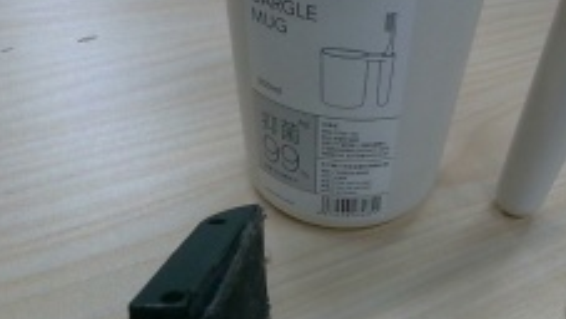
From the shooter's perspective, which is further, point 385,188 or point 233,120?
point 233,120

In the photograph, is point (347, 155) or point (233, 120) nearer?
point (347, 155)

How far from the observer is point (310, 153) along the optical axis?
15.8cm

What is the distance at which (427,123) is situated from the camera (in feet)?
0.51

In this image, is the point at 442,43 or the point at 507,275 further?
the point at 507,275

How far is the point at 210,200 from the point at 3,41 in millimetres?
152

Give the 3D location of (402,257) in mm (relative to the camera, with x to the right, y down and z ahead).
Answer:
(39, 32, 170)

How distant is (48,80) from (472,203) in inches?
7.31

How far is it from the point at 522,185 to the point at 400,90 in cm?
6.4

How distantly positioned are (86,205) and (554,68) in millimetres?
155

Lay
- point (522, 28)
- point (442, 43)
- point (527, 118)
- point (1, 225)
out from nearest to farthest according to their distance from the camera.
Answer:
point (442, 43)
point (527, 118)
point (1, 225)
point (522, 28)

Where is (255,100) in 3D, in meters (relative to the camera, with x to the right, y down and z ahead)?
(-0.007, -0.017, 0.161)

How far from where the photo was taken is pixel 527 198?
0.17 m

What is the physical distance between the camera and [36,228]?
18.5cm

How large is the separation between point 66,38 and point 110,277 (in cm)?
15.8

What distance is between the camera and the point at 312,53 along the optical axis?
0.14 m

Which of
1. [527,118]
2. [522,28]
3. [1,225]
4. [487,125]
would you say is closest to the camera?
[527,118]

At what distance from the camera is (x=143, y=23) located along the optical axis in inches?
11.79

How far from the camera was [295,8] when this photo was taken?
0.13 m

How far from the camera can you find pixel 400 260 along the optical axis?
169 mm

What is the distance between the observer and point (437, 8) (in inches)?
5.06

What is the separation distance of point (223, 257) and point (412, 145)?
90 mm

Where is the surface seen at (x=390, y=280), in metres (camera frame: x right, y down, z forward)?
(0.033, 0.037, 0.163)
